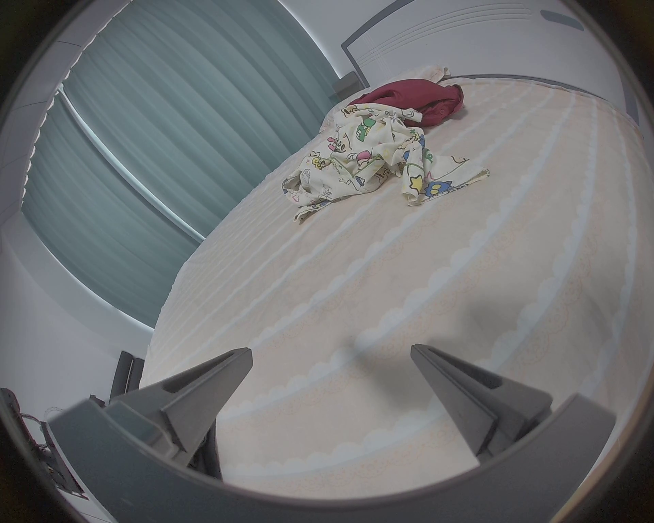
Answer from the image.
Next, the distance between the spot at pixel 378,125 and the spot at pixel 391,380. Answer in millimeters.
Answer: Looks like 330 millimeters.
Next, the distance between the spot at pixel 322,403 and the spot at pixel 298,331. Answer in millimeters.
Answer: Looks like 85 millimeters.
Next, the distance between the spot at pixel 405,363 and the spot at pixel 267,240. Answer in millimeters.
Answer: Looks like 364 millimeters.
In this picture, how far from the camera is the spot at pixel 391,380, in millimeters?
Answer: 117 millimeters or so.
